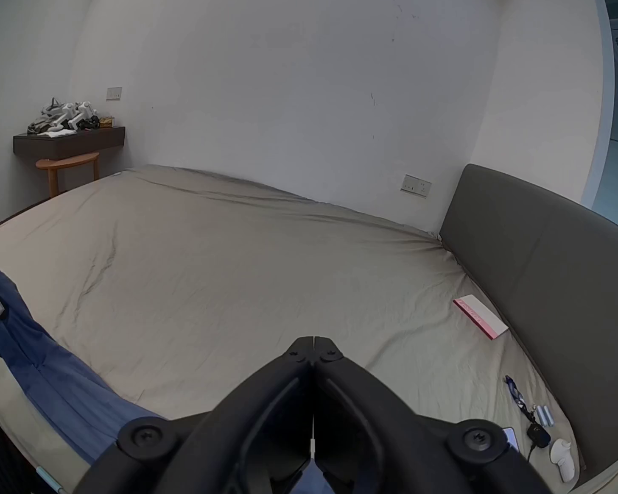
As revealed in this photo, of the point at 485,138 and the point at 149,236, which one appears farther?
the point at 485,138

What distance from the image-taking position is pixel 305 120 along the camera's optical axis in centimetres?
120.2

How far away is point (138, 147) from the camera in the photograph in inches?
52.08

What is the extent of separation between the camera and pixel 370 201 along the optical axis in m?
1.373

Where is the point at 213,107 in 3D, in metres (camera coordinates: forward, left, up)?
(1.194, 0.573, 0.817)

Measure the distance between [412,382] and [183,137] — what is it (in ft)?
5.392

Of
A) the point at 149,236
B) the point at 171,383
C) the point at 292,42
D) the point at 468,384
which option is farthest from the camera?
the point at 292,42

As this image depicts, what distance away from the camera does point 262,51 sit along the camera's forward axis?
40.59 inches

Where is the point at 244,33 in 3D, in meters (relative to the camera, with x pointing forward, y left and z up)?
(0.977, 0.377, 1.206)

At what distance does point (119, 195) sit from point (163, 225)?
39.4 cm

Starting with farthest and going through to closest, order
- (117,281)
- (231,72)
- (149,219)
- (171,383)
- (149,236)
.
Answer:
1. (231,72)
2. (149,219)
3. (149,236)
4. (117,281)
5. (171,383)

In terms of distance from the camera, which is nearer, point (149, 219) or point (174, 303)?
point (174, 303)

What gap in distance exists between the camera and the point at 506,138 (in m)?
0.866

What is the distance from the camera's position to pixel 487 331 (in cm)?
62.3

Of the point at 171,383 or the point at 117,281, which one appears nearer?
the point at 171,383

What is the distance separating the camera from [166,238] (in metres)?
0.696

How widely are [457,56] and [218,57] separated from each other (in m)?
1.399

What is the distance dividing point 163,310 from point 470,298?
1010 mm

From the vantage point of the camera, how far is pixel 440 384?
1.433ft

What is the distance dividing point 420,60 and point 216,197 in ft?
4.377

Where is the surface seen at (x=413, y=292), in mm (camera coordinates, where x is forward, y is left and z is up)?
(762, -356, -159)

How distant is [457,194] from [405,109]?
574 mm

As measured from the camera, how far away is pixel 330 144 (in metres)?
1.253
